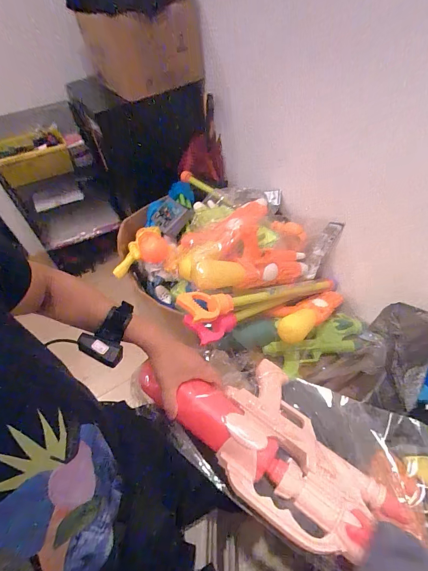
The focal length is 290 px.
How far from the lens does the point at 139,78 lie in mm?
1002

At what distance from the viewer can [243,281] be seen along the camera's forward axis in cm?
75.0

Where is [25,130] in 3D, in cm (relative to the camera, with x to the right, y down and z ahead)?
(-83.8, -68.7, 129.1)

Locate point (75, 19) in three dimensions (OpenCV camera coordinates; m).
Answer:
(-0.468, -0.899, 0.982)

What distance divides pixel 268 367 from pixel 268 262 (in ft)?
1.032

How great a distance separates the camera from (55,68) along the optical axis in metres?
1.130

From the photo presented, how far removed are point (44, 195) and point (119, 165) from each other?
1.224ft

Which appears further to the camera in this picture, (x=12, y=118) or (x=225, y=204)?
(x=12, y=118)

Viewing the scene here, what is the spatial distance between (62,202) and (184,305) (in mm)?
1068

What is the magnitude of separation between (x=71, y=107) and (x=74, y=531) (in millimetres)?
1418

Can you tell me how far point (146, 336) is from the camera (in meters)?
0.487

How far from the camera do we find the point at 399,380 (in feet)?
1.981

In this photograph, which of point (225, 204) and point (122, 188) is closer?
point (225, 204)

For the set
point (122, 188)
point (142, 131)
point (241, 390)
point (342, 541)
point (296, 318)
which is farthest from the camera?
point (122, 188)

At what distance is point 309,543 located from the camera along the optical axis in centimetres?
36.8

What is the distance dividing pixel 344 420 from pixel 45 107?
59.57 inches

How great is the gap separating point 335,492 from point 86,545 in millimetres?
327

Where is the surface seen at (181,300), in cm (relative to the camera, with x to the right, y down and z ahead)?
(-7.4, 3.5, 67.1)

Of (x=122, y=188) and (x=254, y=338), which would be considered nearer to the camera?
(x=254, y=338)

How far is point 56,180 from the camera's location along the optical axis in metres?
1.339

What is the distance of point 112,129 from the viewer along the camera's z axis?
1208 millimetres

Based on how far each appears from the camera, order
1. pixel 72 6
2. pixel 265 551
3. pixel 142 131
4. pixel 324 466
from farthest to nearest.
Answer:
pixel 142 131 > pixel 72 6 > pixel 265 551 > pixel 324 466

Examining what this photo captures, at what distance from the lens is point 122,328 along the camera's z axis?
47.8cm
